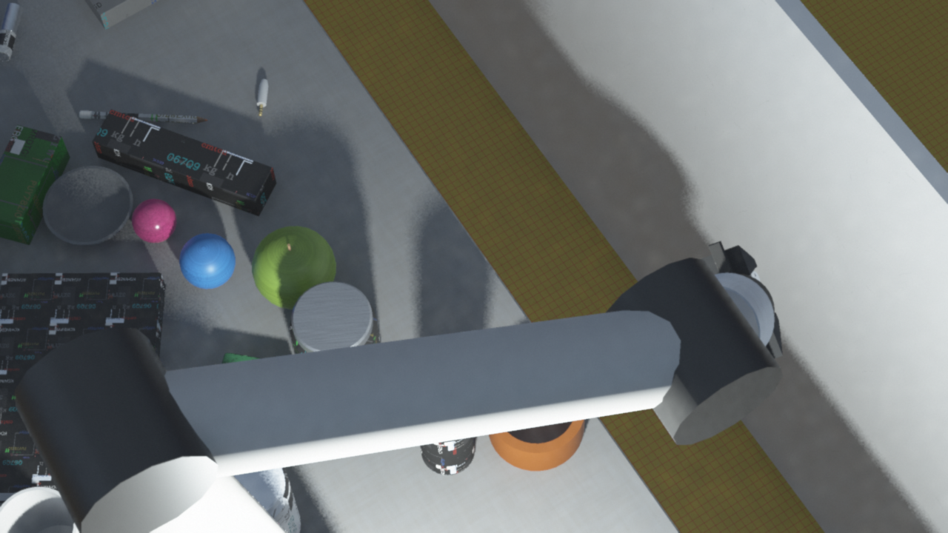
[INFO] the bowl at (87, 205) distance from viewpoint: 2.0 metres
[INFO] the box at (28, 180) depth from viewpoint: 2.0 metres
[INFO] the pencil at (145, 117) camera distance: 2.1 metres
